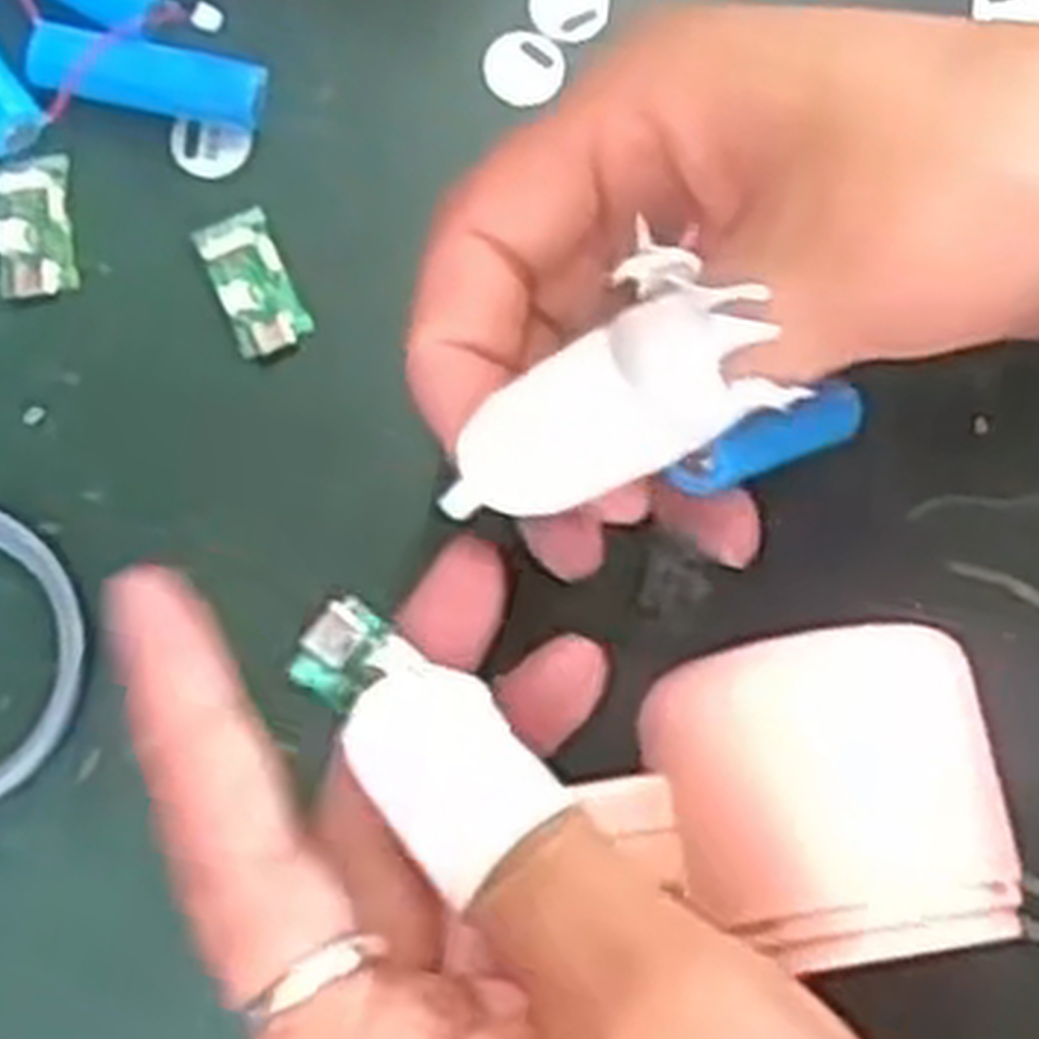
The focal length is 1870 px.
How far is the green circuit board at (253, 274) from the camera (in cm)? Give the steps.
Edge pixels: (223, 218), (283, 354)
Real size ≈ 3.0 cm
Size in the image = sqrt((283 - 223)^2 + (354 - 218)^2) = 149 px
Depth = focal length * real size / size in the image = 1870 * 3.0 / 149 = 37.7 cm
